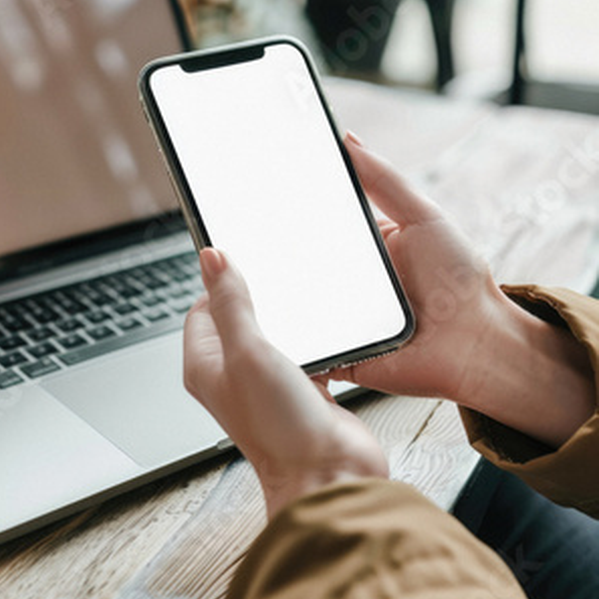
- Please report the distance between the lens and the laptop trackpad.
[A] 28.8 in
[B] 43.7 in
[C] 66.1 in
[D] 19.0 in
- A
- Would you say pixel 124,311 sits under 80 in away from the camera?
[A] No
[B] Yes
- B
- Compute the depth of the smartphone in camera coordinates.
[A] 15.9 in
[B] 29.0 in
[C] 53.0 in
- B
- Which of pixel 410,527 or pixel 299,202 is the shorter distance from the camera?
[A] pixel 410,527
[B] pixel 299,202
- A
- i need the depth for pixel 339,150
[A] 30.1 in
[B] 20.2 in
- A
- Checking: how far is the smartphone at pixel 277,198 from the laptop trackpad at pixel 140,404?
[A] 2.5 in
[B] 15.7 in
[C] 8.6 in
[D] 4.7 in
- D
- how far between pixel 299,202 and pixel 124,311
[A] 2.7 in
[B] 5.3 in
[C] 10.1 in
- B
